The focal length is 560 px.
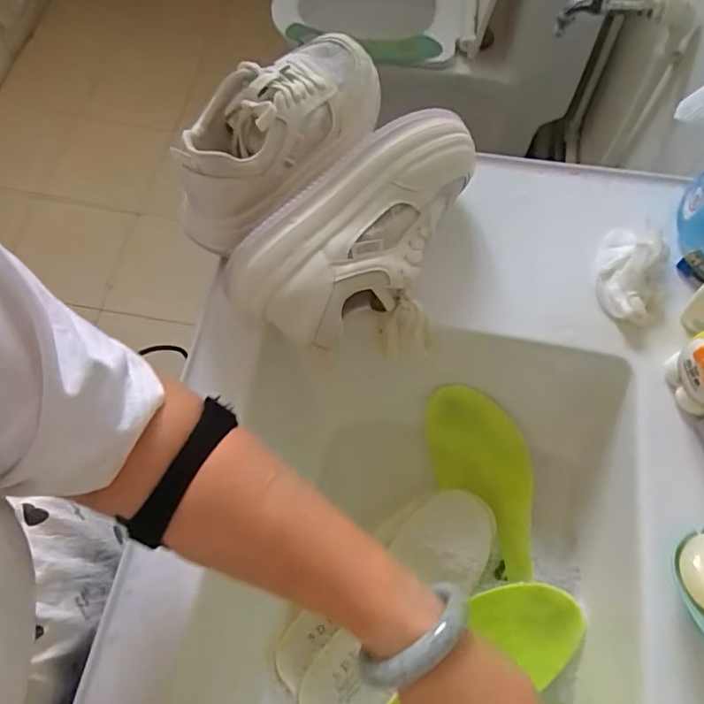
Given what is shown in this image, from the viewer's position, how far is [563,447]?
520mm

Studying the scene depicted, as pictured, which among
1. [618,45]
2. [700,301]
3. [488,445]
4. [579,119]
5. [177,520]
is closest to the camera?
[177,520]

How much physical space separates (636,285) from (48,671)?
0.548 meters

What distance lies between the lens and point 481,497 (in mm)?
532

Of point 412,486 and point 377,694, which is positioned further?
point 412,486

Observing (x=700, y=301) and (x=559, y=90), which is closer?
(x=700, y=301)

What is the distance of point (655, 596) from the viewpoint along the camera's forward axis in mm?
457

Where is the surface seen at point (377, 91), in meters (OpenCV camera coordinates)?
(0.025, -0.255, 0.550)

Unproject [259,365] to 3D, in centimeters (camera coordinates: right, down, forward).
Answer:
(-9.1, 1.3, 55.0)

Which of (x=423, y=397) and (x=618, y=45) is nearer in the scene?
(x=423, y=397)

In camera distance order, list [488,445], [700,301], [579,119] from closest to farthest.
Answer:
[700,301], [488,445], [579,119]

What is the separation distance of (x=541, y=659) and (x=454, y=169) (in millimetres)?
420

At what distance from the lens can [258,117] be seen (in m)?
0.453

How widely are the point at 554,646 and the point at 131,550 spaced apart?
1.168ft

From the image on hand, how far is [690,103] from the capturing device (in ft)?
1.449

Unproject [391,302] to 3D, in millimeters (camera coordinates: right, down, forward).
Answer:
(34, -42, 482)

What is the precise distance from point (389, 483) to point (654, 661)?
258 mm

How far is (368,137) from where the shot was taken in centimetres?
45.4

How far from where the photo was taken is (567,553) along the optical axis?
517mm

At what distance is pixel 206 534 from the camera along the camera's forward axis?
29.6 centimetres

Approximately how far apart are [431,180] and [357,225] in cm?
7.6

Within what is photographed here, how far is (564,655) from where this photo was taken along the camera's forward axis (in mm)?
473

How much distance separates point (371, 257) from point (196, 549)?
250mm
